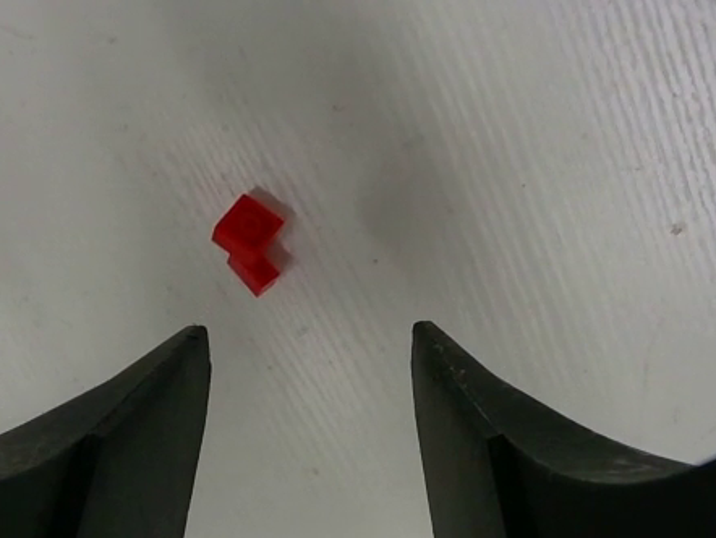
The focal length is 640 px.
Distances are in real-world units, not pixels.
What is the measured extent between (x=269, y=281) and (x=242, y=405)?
0.057 metres

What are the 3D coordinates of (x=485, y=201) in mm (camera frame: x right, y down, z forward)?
(38, -20, 194)

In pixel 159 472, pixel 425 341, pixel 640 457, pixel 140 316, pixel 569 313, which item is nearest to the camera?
pixel 640 457

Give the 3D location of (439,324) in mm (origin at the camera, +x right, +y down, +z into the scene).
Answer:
(26, 18, 211)

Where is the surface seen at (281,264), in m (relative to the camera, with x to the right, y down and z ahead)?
(-0.026, -0.001, 0.214)

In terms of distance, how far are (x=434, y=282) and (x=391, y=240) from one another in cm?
1.9

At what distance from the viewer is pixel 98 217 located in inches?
8.74

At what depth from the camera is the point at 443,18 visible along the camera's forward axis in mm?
179

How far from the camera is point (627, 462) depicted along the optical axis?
0.236 feet

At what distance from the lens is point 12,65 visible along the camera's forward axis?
8.21 inches

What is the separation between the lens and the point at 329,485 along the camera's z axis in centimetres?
24.2

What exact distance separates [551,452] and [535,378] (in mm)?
140

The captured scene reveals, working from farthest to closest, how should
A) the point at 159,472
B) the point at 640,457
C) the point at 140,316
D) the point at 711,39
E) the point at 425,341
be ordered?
1. the point at 140,316
2. the point at 711,39
3. the point at 425,341
4. the point at 159,472
5. the point at 640,457

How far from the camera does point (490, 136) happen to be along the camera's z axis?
0.188m

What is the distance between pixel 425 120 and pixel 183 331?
96 millimetres

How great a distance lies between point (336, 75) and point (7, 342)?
17.0 centimetres

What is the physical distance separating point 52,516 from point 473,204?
153mm

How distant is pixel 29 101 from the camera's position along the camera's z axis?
21.2cm

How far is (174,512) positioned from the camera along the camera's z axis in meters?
0.114

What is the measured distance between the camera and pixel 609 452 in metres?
0.076

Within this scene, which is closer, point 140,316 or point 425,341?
point 425,341

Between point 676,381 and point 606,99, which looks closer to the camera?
point 606,99
